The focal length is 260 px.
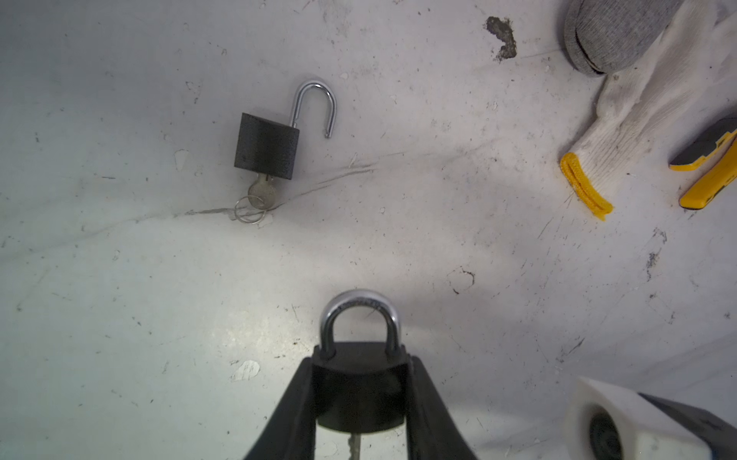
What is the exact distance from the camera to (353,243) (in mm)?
177

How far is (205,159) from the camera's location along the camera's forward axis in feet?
0.492

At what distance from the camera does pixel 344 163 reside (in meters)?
0.169

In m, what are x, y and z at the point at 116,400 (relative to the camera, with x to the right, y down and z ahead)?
(-0.145, 0.097, 0.154)

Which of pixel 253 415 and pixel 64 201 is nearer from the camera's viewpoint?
pixel 64 201

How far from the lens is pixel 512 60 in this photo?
0.623ft

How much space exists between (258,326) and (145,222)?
0.087 metres

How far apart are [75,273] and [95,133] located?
72 mm

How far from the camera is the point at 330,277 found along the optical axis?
0.176 m

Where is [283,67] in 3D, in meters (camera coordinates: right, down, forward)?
(-0.046, -0.089, 0.154)

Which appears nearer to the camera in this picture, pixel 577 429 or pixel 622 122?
pixel 577 429

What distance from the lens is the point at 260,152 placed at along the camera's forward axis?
0.146m

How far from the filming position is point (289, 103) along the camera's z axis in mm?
157

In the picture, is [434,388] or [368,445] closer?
[434,388]

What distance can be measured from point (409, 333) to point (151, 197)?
0.610 ft

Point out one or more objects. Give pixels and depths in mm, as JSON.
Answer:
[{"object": "padlock", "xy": [359, 398], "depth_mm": 82}]

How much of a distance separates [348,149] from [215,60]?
87 millimetres

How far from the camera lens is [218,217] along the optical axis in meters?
0.155
